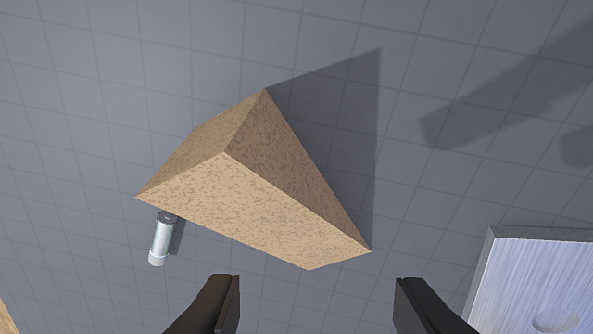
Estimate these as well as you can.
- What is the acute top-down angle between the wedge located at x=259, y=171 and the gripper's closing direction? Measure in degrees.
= 57
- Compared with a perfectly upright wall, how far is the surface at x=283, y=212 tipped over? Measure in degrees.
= 63
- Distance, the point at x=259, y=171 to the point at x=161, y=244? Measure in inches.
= 5.7
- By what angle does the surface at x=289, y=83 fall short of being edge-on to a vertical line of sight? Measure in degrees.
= 90
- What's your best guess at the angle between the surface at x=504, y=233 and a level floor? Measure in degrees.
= 89
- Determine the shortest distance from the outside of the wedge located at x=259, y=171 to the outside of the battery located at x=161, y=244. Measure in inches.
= 2.3
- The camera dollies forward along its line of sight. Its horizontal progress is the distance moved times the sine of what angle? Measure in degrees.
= 34
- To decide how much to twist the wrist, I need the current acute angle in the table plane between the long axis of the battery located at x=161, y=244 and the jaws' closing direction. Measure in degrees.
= 70
